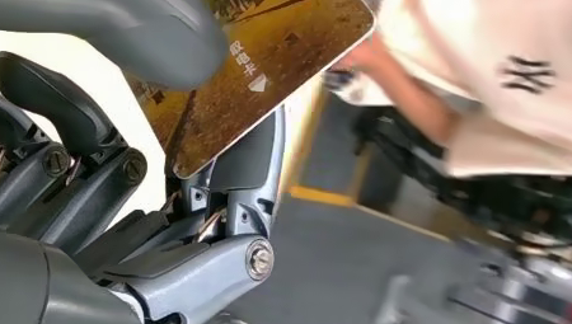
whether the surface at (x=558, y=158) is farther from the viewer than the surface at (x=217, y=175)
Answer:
Yes.
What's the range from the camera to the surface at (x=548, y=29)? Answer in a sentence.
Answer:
It's roughly 796 mm from the lens.
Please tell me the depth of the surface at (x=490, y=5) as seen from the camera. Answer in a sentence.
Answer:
That's 830 mm.
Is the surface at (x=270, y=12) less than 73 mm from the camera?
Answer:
No.
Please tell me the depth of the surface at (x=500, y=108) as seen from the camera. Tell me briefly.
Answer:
About 866 mm from the camera.
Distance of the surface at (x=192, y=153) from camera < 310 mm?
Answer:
Yes.
